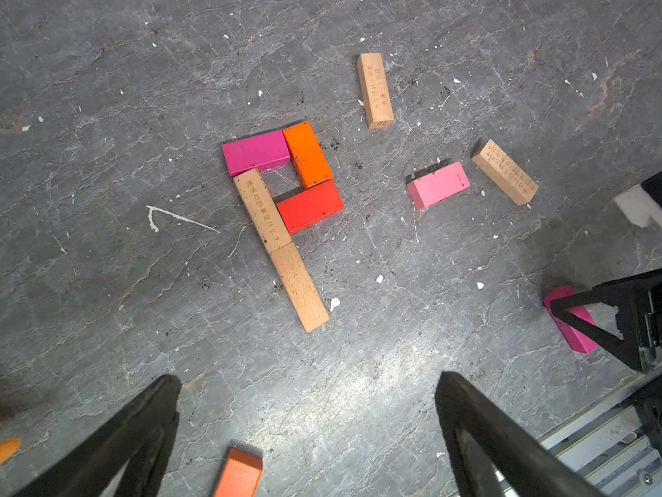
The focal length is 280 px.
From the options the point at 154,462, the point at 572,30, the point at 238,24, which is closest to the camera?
the point at 154,462

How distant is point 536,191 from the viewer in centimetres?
34.4

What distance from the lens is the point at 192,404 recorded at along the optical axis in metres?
0.233

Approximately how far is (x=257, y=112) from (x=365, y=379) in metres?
0.270

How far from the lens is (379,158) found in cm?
30.3

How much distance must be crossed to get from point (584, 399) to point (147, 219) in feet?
1.560

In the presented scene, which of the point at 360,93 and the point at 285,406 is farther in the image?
the point at 360,93

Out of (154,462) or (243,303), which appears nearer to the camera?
(154,462)

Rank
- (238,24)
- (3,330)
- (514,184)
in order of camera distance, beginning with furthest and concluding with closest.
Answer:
(514,184) → (238,24) → (3,330)

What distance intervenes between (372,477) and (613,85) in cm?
54.2

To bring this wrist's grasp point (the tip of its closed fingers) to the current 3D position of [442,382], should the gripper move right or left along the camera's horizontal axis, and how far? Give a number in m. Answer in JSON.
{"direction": "right", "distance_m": 0.045}

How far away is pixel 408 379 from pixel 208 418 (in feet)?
0.608

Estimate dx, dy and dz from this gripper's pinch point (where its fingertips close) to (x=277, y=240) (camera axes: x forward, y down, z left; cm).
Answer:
(15.5, -5.4, 4.2)

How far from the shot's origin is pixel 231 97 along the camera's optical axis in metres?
0.273

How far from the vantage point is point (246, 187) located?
9.87 inches

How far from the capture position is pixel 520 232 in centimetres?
33.1

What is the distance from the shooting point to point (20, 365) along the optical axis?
0.208 metres

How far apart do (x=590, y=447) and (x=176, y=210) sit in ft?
1.546

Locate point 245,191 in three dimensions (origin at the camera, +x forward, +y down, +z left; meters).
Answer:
(0.250, -0.050, 0.080)

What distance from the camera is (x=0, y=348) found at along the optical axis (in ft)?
0.675

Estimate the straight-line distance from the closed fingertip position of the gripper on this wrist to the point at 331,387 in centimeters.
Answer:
18.0

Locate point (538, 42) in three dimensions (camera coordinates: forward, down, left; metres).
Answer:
(0.378, -0.255, -0.271)

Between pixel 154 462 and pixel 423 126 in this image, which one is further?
pixel 423 126

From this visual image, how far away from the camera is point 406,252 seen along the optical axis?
29.6 cm

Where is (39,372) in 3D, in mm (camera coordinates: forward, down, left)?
(210, 94, 237)

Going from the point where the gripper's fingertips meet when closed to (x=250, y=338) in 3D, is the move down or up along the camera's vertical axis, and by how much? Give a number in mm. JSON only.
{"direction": "down", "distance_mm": 30}

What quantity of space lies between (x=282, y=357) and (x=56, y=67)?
335 mm
